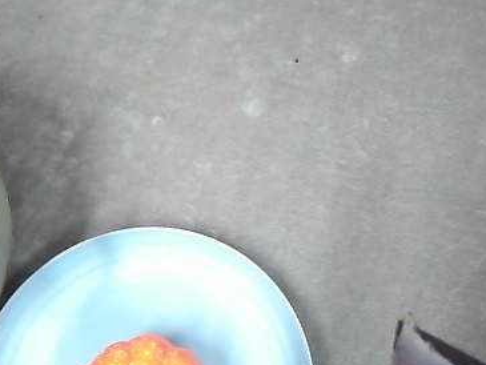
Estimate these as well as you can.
Question: If air were blown at the plate @ (x=127, y=283) from the photo's middle outward, which way would the plate @ (x=127, y=283) be pushed, right or left?
(A) left (B) right
Answer: (A) left

Question: From which side should air be blown at the plate @ (x=127, y=283) to move it toward the photo's middle, right or left?
(A) left (B) right
Answer: (A) left

